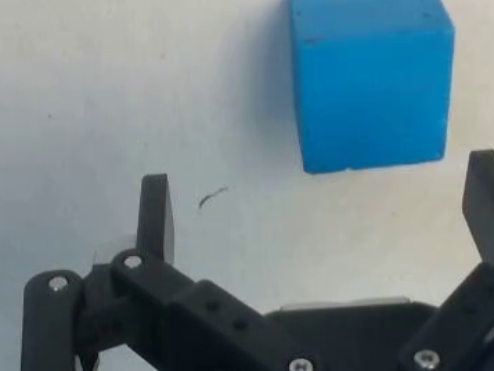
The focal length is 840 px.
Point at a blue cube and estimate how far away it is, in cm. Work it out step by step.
Position in the image: (371, 74)
Endpoints: (293, 81), (453, 65)
Span in the image = √((453 − 293)² + (81 − 65)²) = 161 px
Physical span ≈ 5.2 cm
Depth = focal length × physical span ÷ span in the image = 840 × 5.2 ÷ 161 = 27.1 cm
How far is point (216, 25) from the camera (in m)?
0.32
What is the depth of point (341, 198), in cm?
36.7
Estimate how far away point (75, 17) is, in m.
0.32
